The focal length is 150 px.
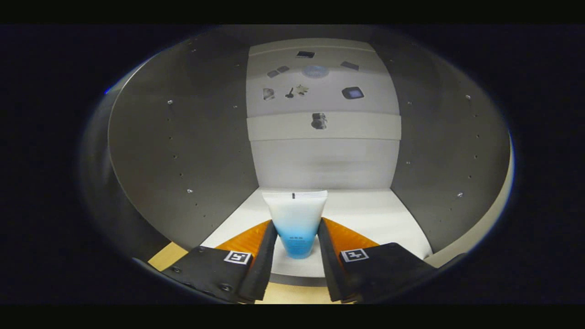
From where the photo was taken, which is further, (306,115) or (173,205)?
(306,115)

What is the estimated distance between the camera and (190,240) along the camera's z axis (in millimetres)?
162

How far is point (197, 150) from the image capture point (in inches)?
7.77

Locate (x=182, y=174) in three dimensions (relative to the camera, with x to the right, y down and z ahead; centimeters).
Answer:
(-16.0, 0.6, 16.8)

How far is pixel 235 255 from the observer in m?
0.071

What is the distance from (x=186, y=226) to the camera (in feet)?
0.536

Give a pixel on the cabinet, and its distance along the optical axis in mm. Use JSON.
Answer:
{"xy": [183, 151], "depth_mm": 169}

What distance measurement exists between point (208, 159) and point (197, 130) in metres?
0.060

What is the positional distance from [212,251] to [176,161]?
160 millimetres

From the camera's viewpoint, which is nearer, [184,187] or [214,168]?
[184,187]

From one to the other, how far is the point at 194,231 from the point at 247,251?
16.2 centimetres

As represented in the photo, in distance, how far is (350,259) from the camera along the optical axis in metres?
0.066

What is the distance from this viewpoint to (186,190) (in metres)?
0.176

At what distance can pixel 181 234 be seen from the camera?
0.150m

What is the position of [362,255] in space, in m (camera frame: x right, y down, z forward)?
(0.039, 0.057, 0.068)

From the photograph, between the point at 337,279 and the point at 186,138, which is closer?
the point at 337,279

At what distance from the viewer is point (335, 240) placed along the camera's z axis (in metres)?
0.099

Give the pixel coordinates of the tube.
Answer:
(296, 224)

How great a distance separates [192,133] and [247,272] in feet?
0.726
